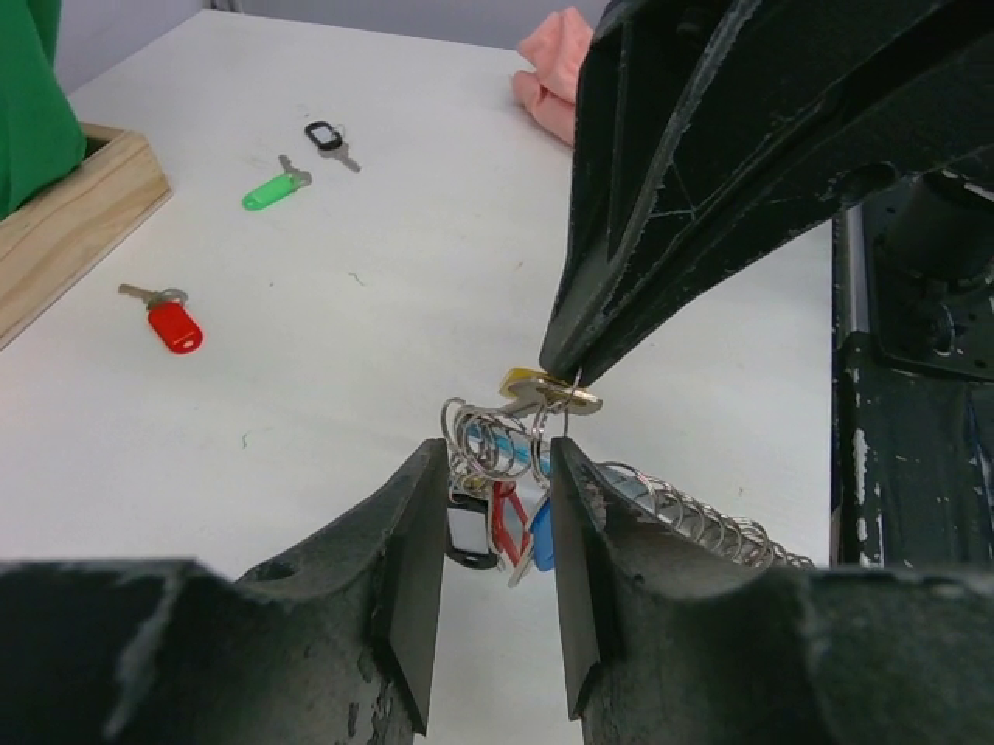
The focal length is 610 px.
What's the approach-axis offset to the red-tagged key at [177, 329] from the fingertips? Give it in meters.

0.182 meters or so.

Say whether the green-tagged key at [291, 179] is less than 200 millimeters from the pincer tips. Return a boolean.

false

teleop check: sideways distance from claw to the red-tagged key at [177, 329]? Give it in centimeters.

Around 20.2 centimeters to the left.

